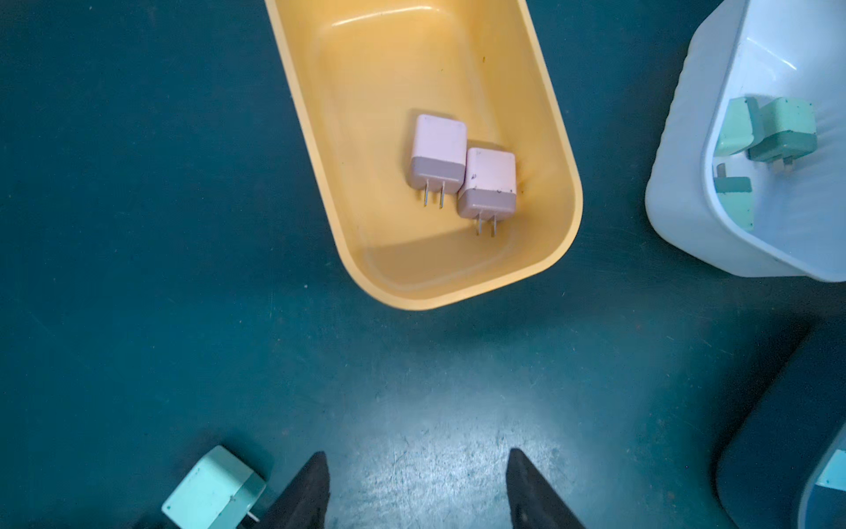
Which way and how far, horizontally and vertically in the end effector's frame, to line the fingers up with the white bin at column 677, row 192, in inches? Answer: To line the gripper up with the white bin at column 677, row 192 in its own frame, it should move 7.9 in to the right and 1.6 in up.
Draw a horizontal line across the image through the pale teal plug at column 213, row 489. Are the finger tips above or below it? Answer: The finger tips appear above the pale teal plug at column 213, row 489 in the image.
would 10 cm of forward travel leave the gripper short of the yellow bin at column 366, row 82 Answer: Yes.
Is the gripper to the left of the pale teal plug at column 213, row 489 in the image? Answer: No.
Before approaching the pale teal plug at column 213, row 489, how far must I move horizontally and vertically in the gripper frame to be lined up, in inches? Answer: The in-plane displacement from the gripper axis to the pale teal plug at column 213, row 489 amounts to 5.3 in to the left and 4.6 in down.
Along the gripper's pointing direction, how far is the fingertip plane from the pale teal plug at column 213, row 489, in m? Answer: 0.053 m.
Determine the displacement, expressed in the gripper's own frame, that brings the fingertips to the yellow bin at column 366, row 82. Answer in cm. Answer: In the gripper's own frame, the offset from the fingertips to the yellow bin at column 366, row 82 is 4.3 cm to the left, 11.3 cm up and 22.2 cm forward.
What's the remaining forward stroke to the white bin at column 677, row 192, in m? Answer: Something like 0.170 m.
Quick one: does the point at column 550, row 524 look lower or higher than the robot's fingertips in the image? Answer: The point at column 550, row 524 is lower in the image.
